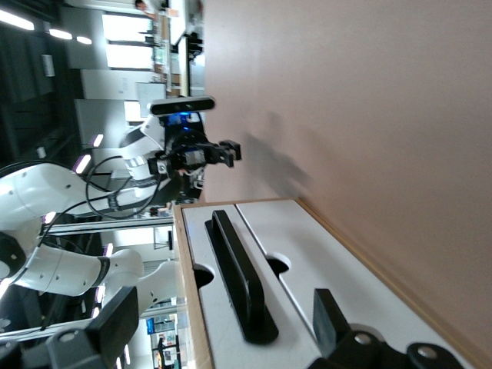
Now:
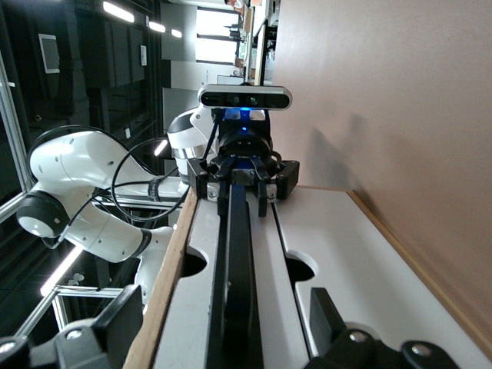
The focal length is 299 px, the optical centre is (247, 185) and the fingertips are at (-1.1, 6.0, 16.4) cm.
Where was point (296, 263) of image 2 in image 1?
[273, 261]
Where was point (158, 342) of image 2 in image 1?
[207, 329]
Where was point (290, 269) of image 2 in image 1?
[272, 266]
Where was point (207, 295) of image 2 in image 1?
[224, 294]
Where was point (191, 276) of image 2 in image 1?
[207, 284]
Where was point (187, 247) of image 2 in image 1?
[193, 265]
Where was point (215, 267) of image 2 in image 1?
[222, 275]
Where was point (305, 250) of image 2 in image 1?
[278, 251]
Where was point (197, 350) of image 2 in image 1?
[233, 328]
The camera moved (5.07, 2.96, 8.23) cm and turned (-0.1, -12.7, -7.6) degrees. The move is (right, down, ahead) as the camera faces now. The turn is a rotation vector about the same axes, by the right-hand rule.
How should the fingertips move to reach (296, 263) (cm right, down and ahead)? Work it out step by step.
Same point in image 1: (273, 261)
Lens distortion: small
Without the rotation = (273, 261) rotated by (0.1, 12.7, 7.6) degrees = (331, 271)
Parallax in x = 331 - 296 = 35 px
Pixels from centre = 331 - 247 = 84 px
Depth = (focal length × move right - pixels from centre × move ahead) / parallax = (299 × 5.07 - 84 × 8.23) / 35 = (1515.93 - 691.32) / 35 = 824.61 / 35 = 23.6 cm
Right of the camera = (x - centre x) × depth / focal length = (296 - 247) × 23.6 / 299 = 3.9 cm
Down from the camera = (y - centre y) × depth / focal length = (263 - 185) × 23.6 / 299 = 6.2 cm
From the fingertips = (right, down, depth) - fingertips = (3.9, 6.2, 23.6) - (-1.1, 6.0, 16.4) = (5.0, 0.2, 7.2) cm
Between the fingers? no
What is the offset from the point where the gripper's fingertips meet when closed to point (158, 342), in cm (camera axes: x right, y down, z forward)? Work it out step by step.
Same point in image 1: (207, 329)
Lens distortion: small
Without the rotation = (207, 329) rotated by (0.1, 12.7, 7.6) degrees = (255, 325)
Parallax in x = 255 - 158 = 97 px
Pixels from centre = 255 - 247 = 8 px
Depth = (focal length × move right - pixels from centre × move ahead) / parallax = (299 × 5.07 - 8 × 8.23) / 97 = (1515.93 - 65.84) / 97 = 1450.09 / 97 = 14.9 cm
Right of the camera = (x - centre x) × depth / focal length = (158 - 247) × 14.9 / 299 = -4.4 cm
Down from the camera = (y - centre y) × depth / focal length = (342 - 185) × 14.9 / 299 = 7.8 cm
From the fingertips = (right, down, depth) - fingertips = (-4.4, 7.8, 14.9) - (-1.1, 6.0, 16.4) = (-3.3, 1.8, -1.5) cm
Between the fingers? maybe
